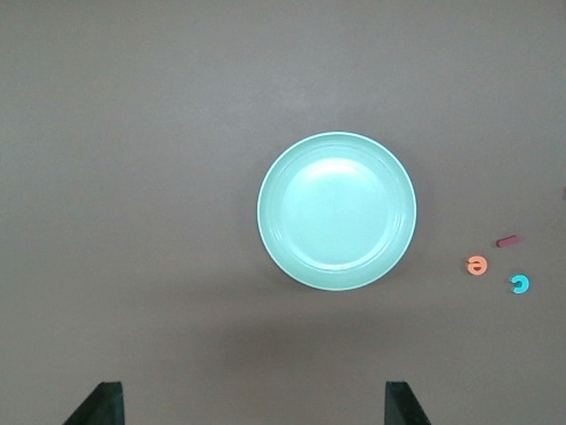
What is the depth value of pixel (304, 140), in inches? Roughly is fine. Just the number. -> 21
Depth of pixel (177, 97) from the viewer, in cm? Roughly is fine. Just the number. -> 57
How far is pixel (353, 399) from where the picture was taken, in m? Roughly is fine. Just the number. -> 0.59
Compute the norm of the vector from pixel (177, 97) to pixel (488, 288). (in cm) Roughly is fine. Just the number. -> 47
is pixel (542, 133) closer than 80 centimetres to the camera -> Yep
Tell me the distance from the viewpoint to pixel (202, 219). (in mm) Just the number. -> 580
